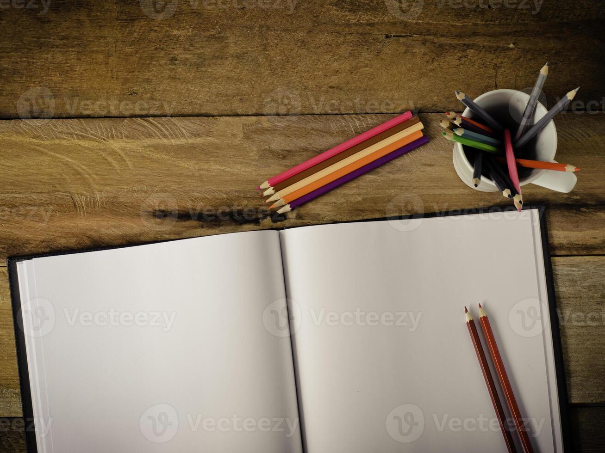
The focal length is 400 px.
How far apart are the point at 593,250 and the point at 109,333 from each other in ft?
2.31

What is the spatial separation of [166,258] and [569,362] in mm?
593

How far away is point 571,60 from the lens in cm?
60

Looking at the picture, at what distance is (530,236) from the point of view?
22.3 inches

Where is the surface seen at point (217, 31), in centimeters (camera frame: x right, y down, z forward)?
(-13, -29, 61)

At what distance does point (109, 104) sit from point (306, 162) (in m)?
0.31

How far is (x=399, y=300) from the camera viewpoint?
0.56 meters

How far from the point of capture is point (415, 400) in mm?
555

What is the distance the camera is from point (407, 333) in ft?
1.84

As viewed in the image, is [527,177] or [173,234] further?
[173,234]

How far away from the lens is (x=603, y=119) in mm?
592

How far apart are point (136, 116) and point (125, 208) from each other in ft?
0.45

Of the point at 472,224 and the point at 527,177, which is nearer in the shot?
the point at 527,177

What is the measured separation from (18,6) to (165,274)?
0.46 m

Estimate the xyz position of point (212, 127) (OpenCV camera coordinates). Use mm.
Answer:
(-133, -148, 599)

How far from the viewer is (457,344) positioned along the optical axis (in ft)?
1.84

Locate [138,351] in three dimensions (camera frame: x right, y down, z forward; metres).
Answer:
(-0.23, 0.17, 0.56)

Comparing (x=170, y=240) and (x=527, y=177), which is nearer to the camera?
(x=527, y=177)

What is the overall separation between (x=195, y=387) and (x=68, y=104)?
1.49 feet

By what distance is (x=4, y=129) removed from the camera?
60 centimetres

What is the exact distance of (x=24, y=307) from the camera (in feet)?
1.87
